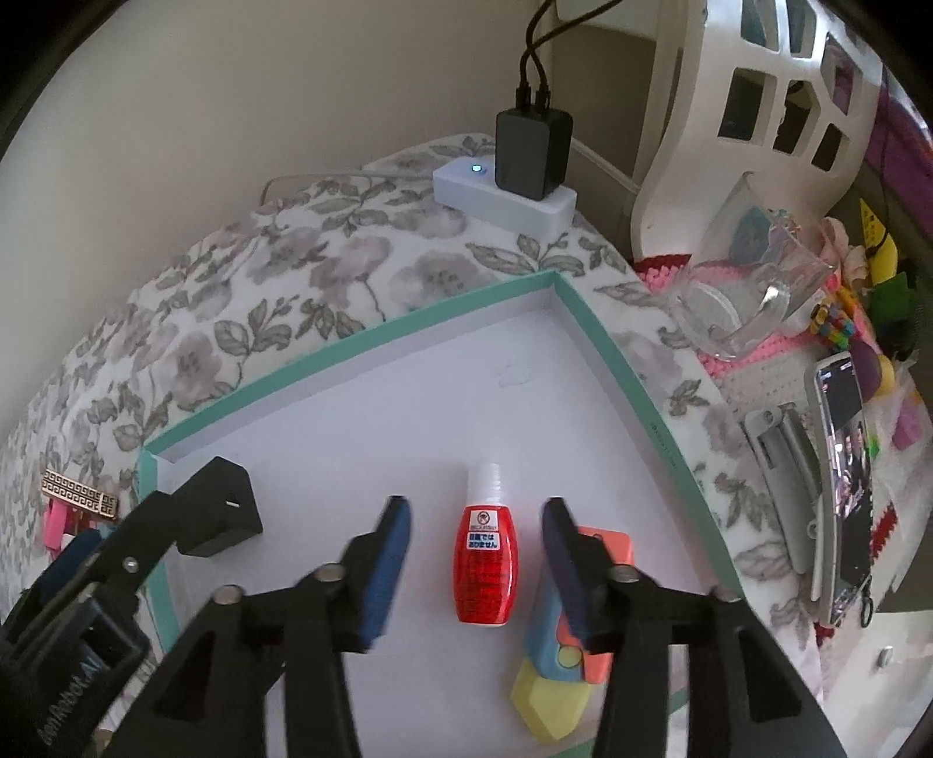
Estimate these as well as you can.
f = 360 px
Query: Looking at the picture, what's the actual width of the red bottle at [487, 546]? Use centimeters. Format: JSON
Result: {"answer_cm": 2.6}
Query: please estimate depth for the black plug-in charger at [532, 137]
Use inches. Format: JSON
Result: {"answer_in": 7.1}
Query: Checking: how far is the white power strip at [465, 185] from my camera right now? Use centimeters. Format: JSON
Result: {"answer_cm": 24.3}
